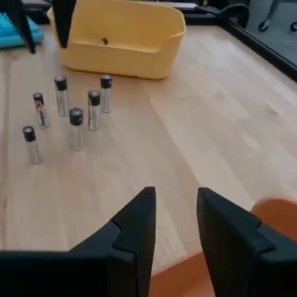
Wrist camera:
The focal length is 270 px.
TCP to the batteries near (76,130) along tool axis:
6.7 inches
the batteries near (76,130) lateral side:
left
